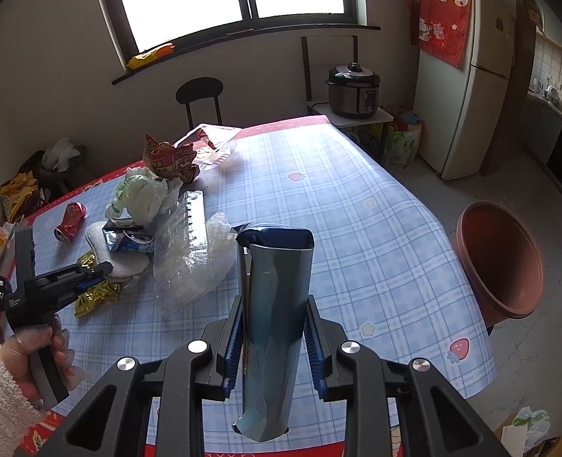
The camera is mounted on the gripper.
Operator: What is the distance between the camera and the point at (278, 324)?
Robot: 9.4cm
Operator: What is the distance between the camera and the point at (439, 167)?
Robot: 136.5cm
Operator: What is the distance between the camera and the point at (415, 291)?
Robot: 25.3cm
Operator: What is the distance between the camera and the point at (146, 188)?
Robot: 33.0cm
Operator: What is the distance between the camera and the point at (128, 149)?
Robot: 117.1cm
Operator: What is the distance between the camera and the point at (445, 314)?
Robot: 21.5cm
